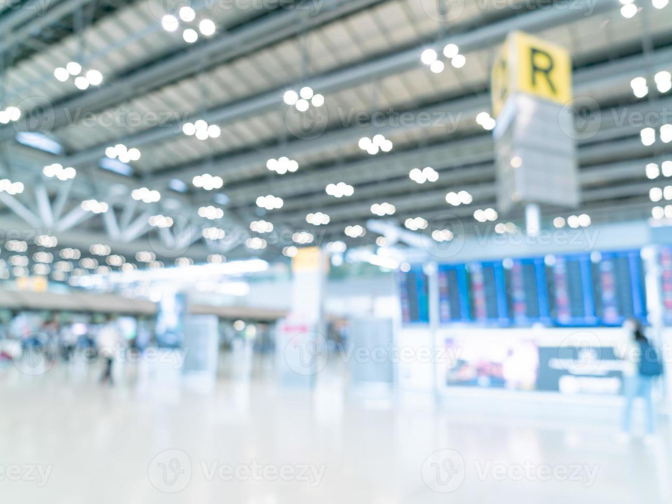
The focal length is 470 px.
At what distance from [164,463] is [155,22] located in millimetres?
9232

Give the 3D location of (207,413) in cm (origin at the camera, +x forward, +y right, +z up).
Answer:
(820, -222, -280)

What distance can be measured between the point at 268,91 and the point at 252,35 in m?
2.80

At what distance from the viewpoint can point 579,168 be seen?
56.7ft

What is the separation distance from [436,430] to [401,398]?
11.4 feet

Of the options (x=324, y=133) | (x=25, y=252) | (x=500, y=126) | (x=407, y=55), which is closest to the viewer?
(x=500, y=126)

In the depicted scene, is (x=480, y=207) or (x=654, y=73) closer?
(x=654, y=73)

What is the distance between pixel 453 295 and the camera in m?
9.89

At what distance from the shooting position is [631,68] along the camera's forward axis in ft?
32.9

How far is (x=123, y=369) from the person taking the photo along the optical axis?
743 inches

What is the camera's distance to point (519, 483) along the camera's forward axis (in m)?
4.29

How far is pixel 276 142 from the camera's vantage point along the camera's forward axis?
16653 mm

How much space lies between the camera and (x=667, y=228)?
805 cm

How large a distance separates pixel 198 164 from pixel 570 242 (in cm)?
1432

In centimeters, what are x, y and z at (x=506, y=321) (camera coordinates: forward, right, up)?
(913, 332, -136)

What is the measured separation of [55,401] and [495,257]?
9121 mm

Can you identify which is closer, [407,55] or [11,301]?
[407,55]

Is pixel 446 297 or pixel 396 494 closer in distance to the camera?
pixel 396 494

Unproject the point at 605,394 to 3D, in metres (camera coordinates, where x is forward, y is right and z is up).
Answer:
(7.92, 4.55, -2.40)

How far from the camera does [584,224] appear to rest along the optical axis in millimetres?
26076

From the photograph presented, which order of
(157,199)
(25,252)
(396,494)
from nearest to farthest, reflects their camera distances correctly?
(396,494)
(157,199)
(25,252)

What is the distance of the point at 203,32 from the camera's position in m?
8.16

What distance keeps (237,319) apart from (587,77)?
26815 millimetres
